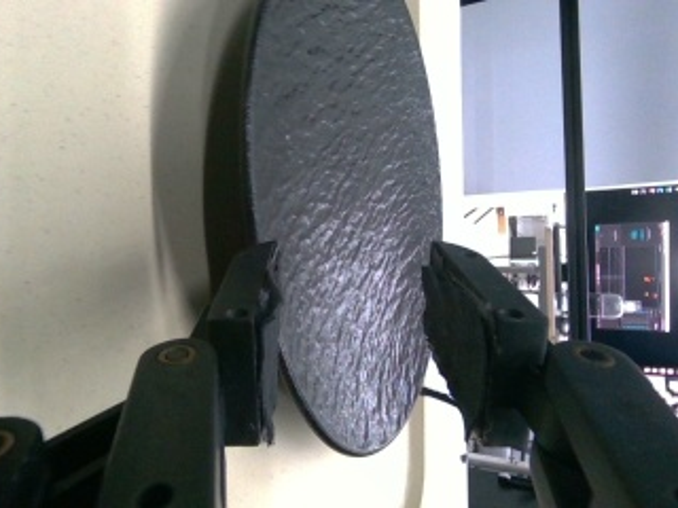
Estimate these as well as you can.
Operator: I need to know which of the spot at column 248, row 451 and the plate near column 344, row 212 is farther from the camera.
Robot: That would be the plate near column 344, row 212.
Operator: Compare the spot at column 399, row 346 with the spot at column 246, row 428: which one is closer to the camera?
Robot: The spot at column 246, row 428, I think.
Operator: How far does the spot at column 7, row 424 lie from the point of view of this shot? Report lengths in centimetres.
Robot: About 5.3cm.
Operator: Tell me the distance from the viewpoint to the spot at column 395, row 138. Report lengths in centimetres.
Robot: That's 25.0cm.
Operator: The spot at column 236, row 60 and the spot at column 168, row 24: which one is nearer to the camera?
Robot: The spot at column 168, row 24 is nearer.
